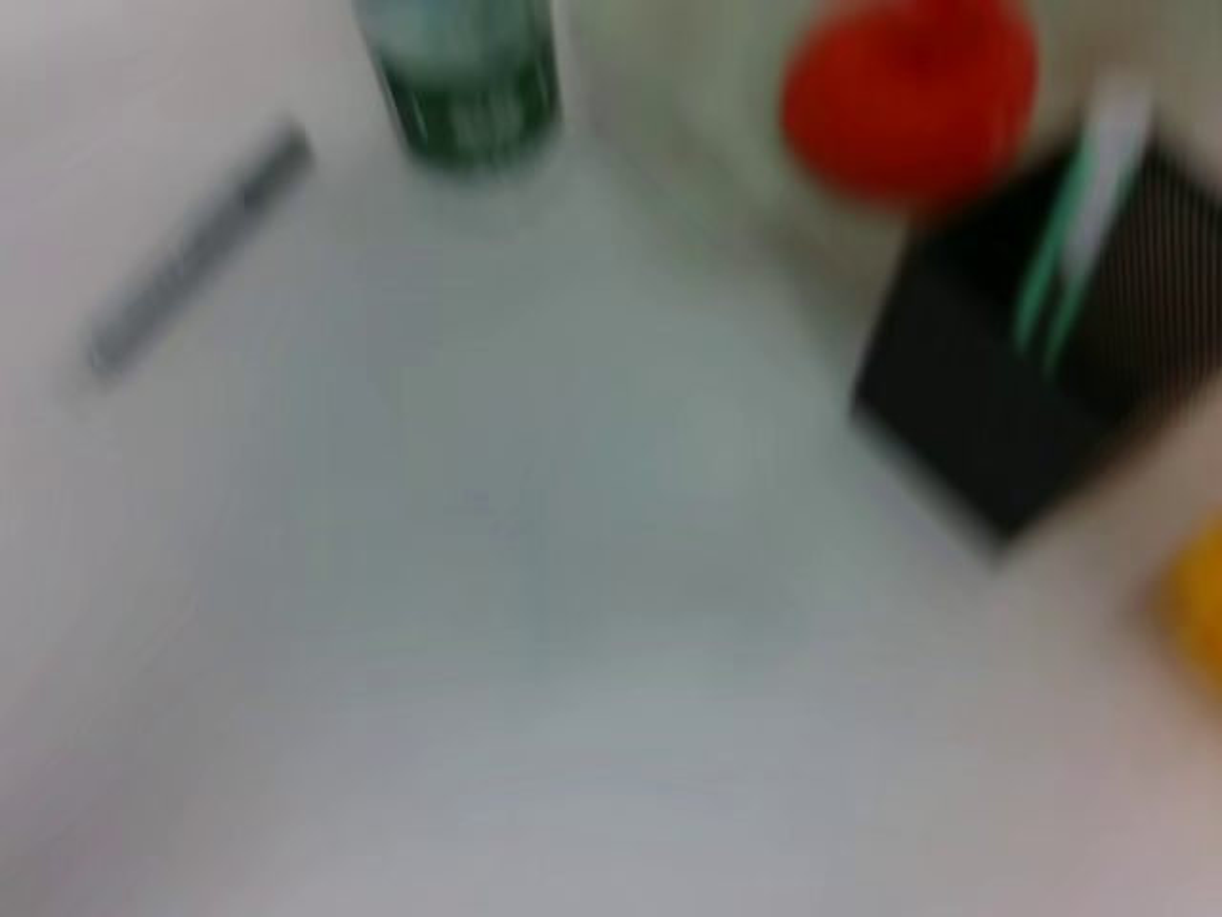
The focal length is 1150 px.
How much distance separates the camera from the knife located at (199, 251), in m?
Its depth is about 0.391 m.
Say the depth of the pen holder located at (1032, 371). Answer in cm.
Estimated at 27.7 cm.
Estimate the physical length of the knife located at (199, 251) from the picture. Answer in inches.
Roughly 4.2 in at its longest.
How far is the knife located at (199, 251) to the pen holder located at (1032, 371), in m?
0.270 m
